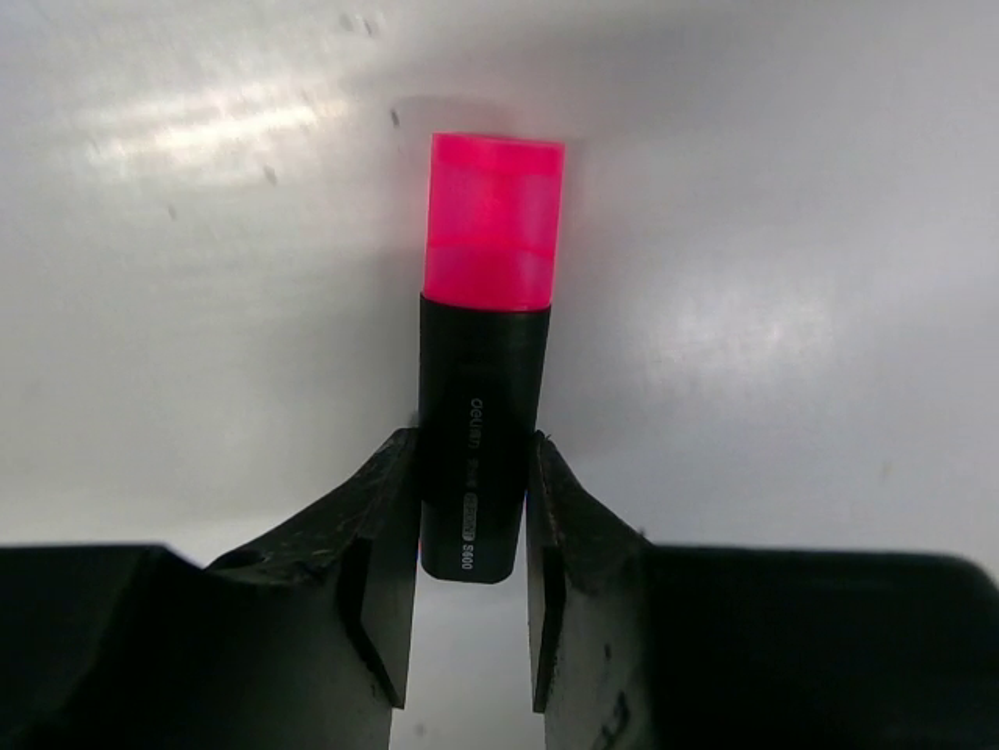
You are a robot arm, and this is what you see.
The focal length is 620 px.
### Wider than 62 millimeters? I mean the pink-capped highlighter. Return a boolean.
false

### How far back from the lens is the pink-capped highlighter (mm)?
113

